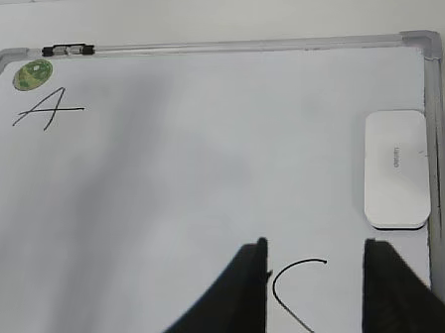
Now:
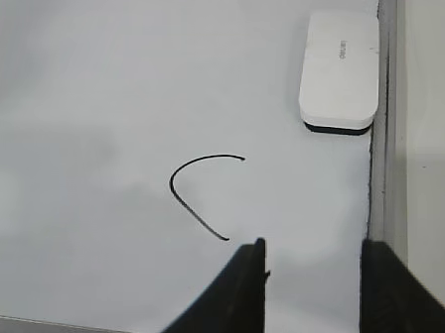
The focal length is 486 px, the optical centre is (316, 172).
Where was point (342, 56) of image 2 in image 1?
[396, 165]
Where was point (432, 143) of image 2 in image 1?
out of view
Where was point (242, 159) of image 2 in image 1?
[325, 261]
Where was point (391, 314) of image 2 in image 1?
on the gripper
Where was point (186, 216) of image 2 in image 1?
[288, 318]
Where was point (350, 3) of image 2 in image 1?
[399, 91]
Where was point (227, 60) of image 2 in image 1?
[302, 166]
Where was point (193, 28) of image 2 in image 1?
[270, 137]
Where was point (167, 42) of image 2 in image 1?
[252, 154]
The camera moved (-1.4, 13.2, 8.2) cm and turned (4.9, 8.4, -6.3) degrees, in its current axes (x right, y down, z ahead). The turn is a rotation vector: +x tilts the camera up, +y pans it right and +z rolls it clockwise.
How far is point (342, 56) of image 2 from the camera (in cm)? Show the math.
In image 1: (396, 165)
Lens distortion: small
With the camera's turn undone = (396, 165) rotated by (-4.9, -8.4, 6.3) degrees = (322, 211)
Parallax in y = 211 - 56 = 155 px
Pixels from centre = 211 - 172 = 39 px
Depth = (focal length * move down - pixels from centre * move ahead) / parallax = (486 * 13.2 - 39 * 8.2) / 155 = (6415.2 - 319.8) / 155 = 6095.4 / 155 = 39.3 cm
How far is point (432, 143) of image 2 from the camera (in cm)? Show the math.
In image 1: out of view, so can't triangulate
Depth by eye ≈ 39.7 cm
